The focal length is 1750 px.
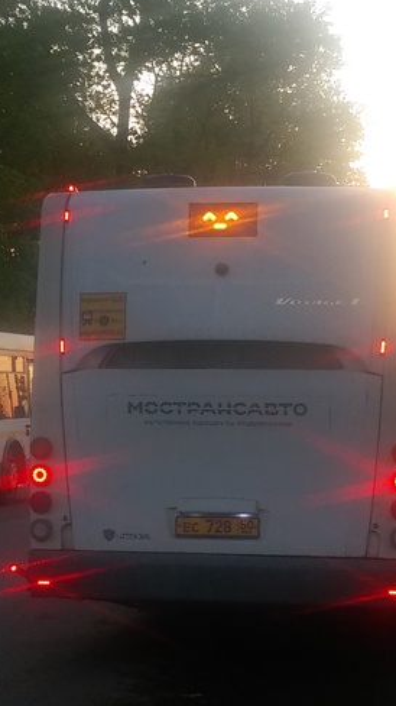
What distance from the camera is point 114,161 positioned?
45.6 metres

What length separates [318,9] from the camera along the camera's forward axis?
149ft

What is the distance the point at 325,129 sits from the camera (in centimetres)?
4586

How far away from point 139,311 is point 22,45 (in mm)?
34350

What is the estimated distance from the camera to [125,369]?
10458mm

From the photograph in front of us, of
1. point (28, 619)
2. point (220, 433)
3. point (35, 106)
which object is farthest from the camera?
point (35, 106)

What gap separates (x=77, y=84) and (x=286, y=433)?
36171 millimetres

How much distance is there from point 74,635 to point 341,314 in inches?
167

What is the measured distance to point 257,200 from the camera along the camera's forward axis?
10355mm

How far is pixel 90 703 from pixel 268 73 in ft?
117

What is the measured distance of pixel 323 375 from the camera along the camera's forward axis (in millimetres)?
10094

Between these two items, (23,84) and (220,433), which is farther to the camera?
(23,84)

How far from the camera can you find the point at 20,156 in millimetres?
44853

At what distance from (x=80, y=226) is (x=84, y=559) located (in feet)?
6.59

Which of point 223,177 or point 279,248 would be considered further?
point 223,177

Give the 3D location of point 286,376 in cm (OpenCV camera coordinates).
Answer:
(52, 14, 1016)

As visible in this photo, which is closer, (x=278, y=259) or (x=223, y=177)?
(x=278, y=259)

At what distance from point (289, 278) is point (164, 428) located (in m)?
1.16

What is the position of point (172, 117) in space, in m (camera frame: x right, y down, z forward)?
(-0.65, -6.00, 44.84)

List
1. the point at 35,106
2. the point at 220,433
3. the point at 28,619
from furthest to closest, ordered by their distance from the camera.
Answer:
the point at 35,106 > the point at 28,619 > the point at 220,433

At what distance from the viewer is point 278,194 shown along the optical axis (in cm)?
1035

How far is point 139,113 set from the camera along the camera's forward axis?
45.8m

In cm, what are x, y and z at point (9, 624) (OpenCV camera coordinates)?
(-148, 213, 1368)
